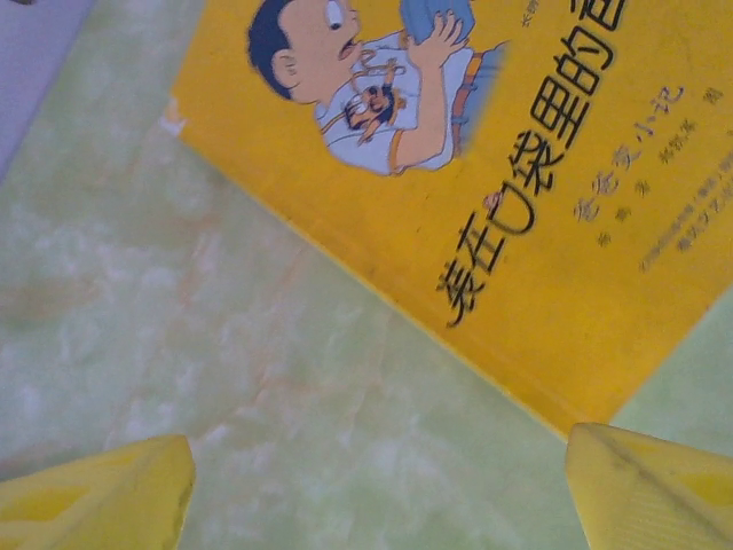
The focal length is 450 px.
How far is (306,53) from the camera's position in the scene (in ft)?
0.540

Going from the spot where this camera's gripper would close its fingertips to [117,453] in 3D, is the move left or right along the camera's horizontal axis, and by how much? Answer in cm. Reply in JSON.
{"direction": "left", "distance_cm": 4.9}

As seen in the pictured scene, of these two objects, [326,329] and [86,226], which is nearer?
[326,329]

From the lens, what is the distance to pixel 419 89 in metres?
0.146

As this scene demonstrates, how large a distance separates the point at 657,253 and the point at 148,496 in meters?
0.132

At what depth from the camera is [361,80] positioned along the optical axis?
0.510 feet

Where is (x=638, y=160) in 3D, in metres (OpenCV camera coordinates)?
(0.073, -0.031, 0.120)

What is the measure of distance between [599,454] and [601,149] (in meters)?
0.084

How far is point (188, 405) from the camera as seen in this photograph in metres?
0.215

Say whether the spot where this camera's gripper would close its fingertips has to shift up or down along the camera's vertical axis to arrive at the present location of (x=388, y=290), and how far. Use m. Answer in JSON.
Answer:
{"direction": "up", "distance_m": 0.031}

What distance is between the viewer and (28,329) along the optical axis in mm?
270

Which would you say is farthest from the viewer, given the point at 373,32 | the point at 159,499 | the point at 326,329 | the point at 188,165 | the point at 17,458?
the point at 17,458

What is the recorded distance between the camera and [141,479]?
0.076 metres

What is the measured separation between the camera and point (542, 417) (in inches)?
5.26

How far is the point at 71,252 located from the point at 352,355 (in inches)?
7.18

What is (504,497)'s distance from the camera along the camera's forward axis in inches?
6.04

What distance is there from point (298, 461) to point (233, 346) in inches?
2.28

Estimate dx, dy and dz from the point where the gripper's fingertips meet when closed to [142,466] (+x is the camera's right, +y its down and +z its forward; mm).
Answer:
(-41, -3, -17)

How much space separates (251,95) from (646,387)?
174 mm

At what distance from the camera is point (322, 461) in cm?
18.4

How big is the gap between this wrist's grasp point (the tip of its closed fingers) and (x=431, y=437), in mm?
77

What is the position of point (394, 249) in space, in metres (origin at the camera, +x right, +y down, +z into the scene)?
(0.008, -0.009, 0.153)

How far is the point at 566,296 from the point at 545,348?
0.017 metres

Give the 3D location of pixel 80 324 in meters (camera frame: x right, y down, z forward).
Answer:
(-0.162, 0.028, 0.248)

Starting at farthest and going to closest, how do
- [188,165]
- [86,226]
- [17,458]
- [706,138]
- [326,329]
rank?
[17,458], [86,226], [188,165], [326,329], [706,138]

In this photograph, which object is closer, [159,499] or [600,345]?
[159,499]

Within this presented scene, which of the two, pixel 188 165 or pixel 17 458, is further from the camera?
pixel 17 458
